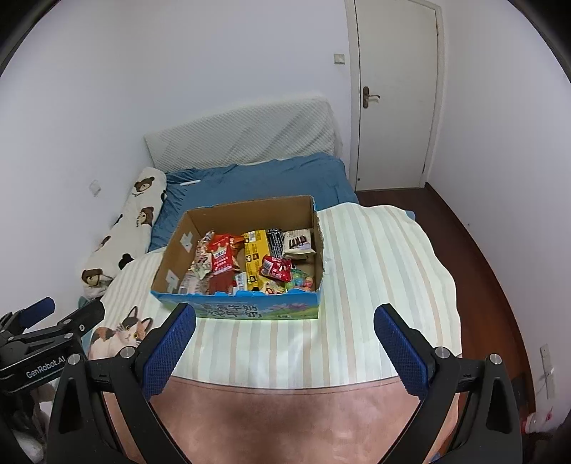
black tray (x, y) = black tray not visible
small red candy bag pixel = <276, 268>
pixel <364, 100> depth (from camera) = 1.41 meters
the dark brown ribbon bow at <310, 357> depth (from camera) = dark brown ribbon bow not visible
